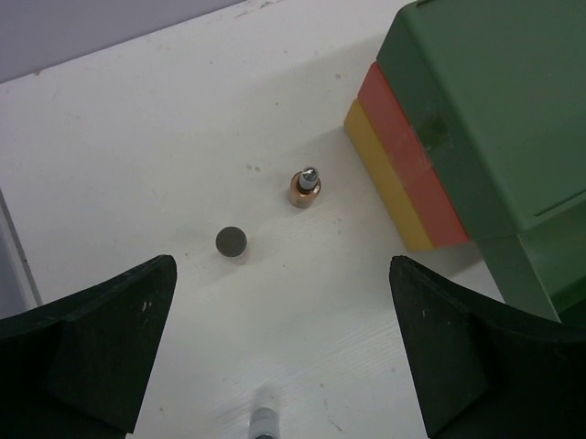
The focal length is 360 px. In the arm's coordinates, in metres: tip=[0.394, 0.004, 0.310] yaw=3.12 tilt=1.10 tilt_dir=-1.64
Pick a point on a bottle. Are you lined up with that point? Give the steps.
Bottle: at (264, 422)
Where the gripper would land if it went straight down: (270, 288)
Error right in the picture ≈ -0.007 m
Error up in the picture ≈ -0.146 m
Picture right, in the arm's axes = (cos(yaw), sin(yaw)) = (cos(3.12), sin(3.12)) = (-1.000, 0.022)
Picture up, in the arm's axes = (-sin(yaw), cos(yaw)) = (-0.022, -1.000)
Move = error right × picture right + error up × picture up = -0.007 × (-1.000, 0.022) + (-0.146) × (-0.022, -1.000) = (0.010, 0.146) m
New position = tip + move = (0.394, 0.004) + (0.010, 0.146) = (0.404, 0.150) m
Distance to move = √(0.010² + 0.146²) = 0.146 m
Lined up (within 0.02 m)? 0.146 ≥ 0.02, so no
